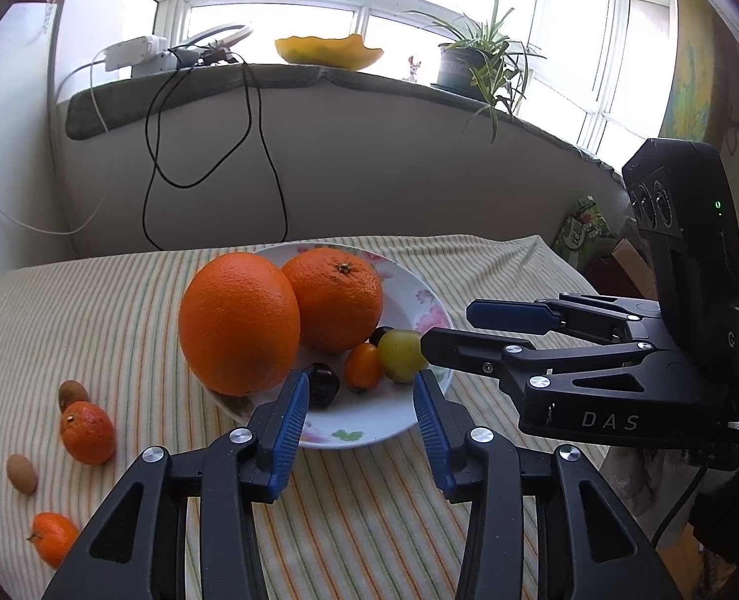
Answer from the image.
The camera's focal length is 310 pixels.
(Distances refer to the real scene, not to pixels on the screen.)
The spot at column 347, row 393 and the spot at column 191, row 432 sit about 10.1 centimetres from each other.
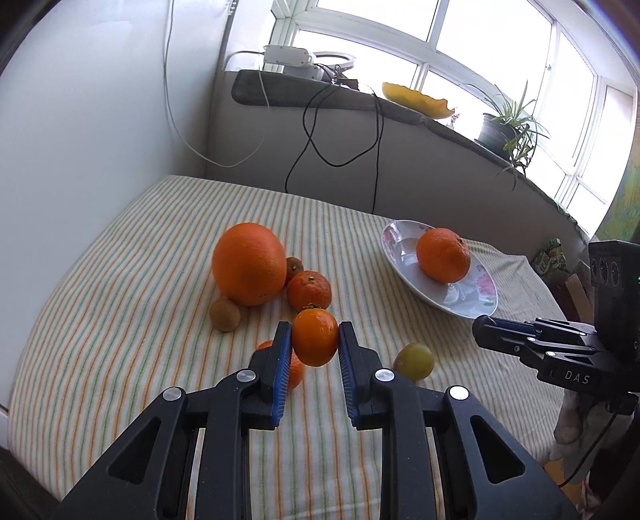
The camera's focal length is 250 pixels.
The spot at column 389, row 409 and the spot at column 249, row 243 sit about 15.5 centimetres from each other.
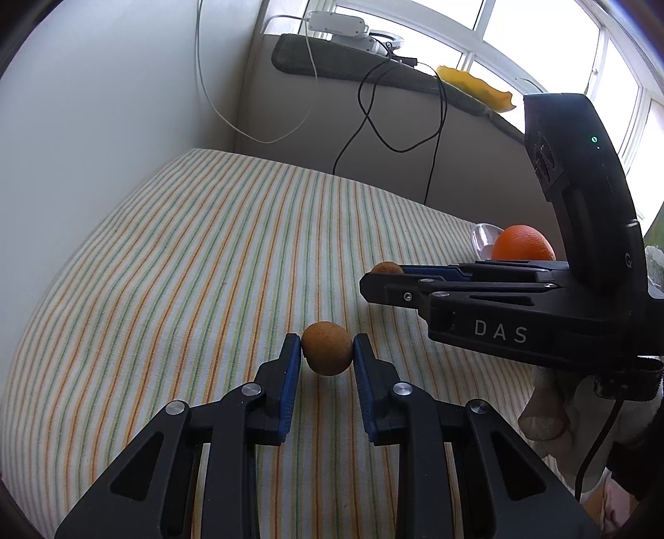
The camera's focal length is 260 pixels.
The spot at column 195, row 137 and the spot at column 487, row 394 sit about 43.1 centimetres from each other.
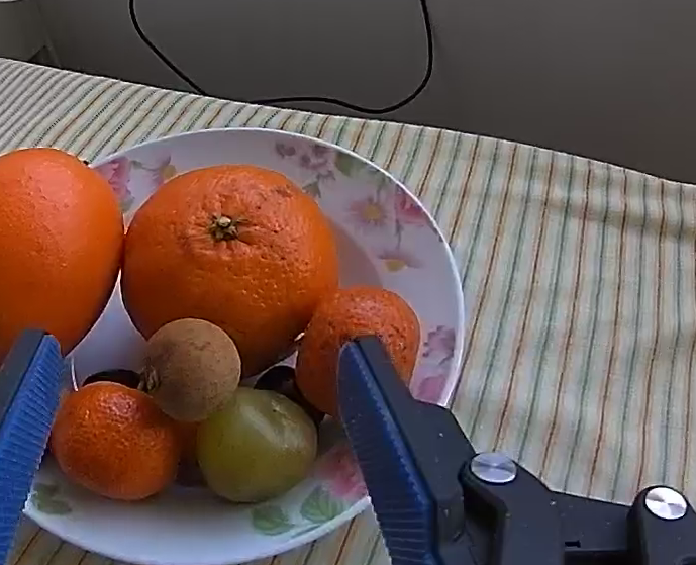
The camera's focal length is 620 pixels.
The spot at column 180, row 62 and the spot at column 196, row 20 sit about 5.7 centimetres from each other.
